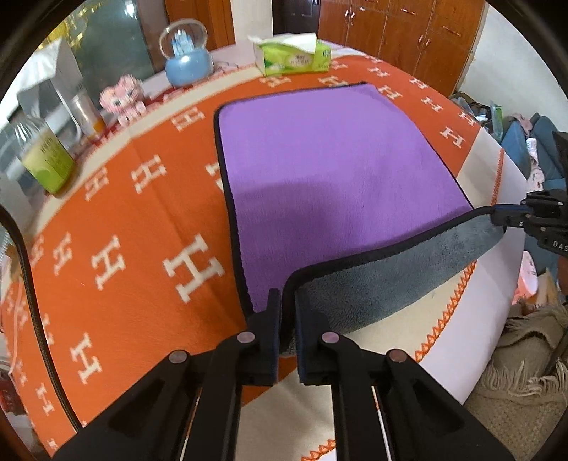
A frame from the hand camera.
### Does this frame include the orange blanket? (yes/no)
Yes

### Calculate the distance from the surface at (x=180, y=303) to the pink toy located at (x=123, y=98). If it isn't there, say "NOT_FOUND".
39.1 centimeters

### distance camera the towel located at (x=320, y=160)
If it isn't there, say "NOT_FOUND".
22.2 centimeters

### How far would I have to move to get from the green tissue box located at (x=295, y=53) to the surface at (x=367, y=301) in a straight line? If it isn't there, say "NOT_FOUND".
40.6 centimeters

